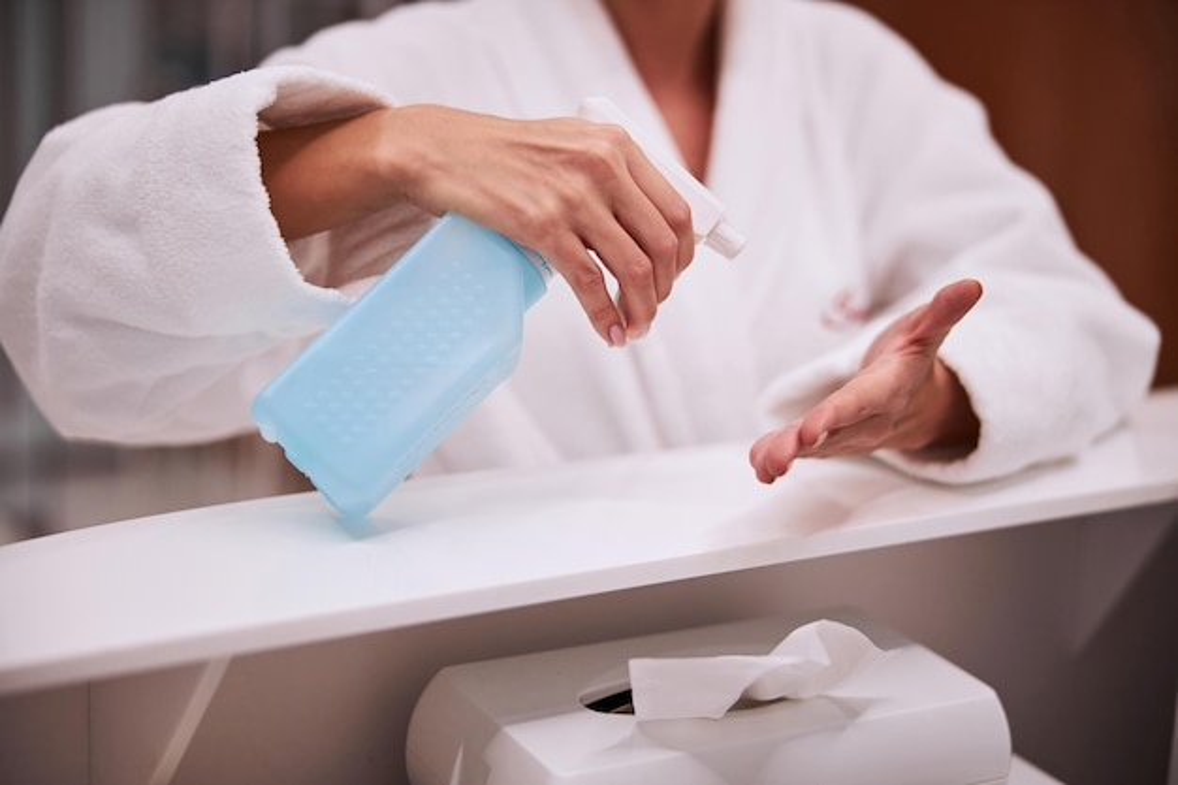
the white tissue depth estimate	748 millimetres
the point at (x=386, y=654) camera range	805 millimetres
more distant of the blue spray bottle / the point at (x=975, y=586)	the point at (x=975, y=586)
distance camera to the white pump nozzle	814 millimetres
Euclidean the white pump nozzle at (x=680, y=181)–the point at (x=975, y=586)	271 millimetres
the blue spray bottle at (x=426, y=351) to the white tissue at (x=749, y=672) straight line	182 millimetres
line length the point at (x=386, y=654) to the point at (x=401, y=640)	9 millimetres
